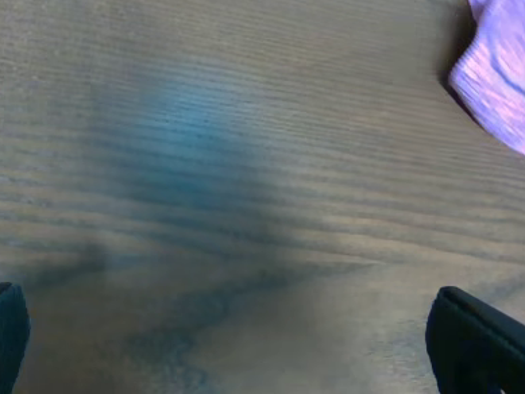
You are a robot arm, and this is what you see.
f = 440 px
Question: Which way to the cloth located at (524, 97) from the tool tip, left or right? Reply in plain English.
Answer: Pretty sure it's right.

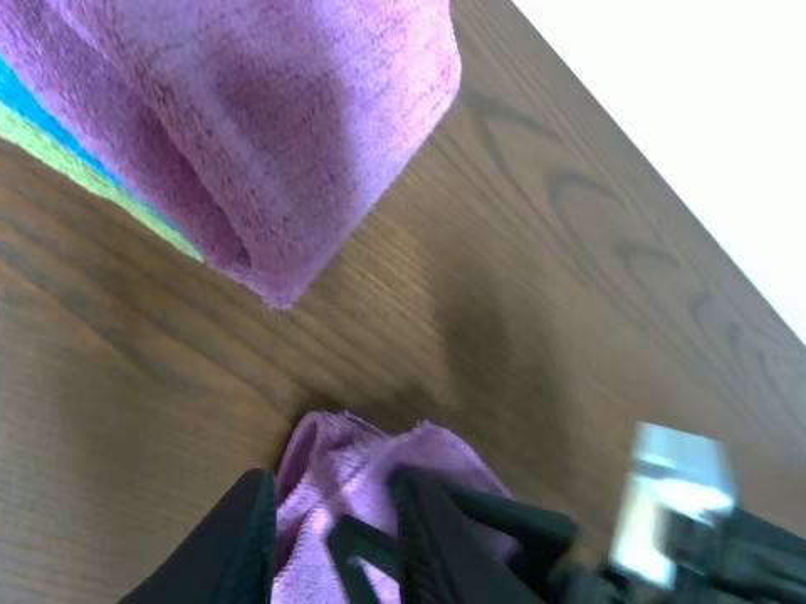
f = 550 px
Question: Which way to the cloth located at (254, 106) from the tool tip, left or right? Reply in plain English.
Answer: Pretty sure it's left.

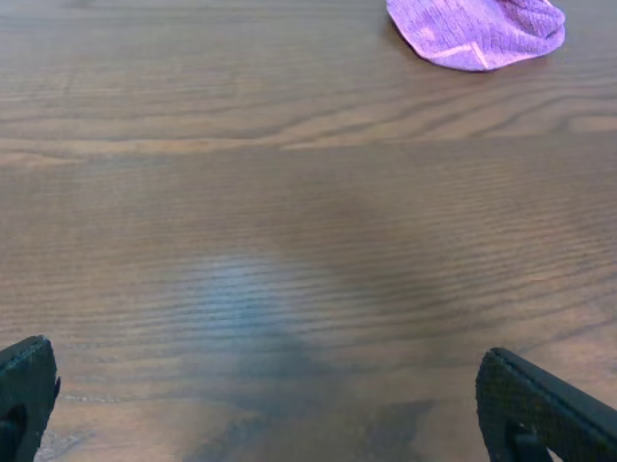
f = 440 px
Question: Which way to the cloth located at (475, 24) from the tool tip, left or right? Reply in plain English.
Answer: Pretty sure it's right.

